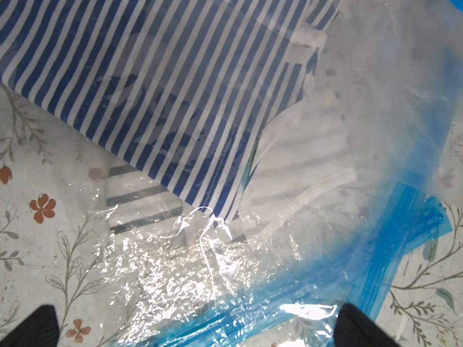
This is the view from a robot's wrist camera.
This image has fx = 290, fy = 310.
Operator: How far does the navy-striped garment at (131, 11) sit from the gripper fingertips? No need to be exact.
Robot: 20 cm
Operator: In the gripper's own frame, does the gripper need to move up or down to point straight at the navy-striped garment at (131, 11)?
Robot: up
